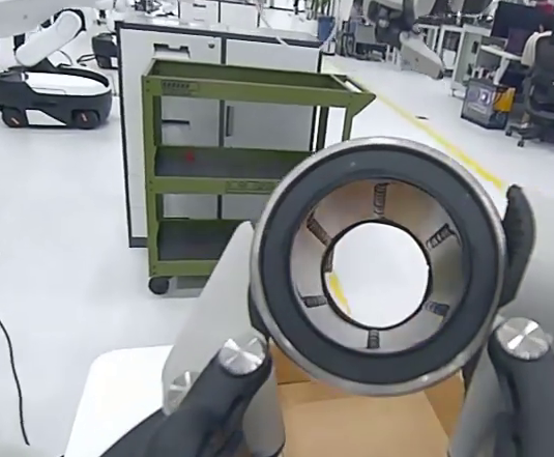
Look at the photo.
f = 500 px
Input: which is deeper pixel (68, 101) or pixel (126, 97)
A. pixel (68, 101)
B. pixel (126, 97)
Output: A. pixel (68, 101)
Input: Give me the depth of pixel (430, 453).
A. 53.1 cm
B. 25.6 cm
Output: A. 53.1 cm
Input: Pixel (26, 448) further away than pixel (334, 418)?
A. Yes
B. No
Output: A. Yes
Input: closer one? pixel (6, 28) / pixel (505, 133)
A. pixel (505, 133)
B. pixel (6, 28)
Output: B. pixel (6, 28)
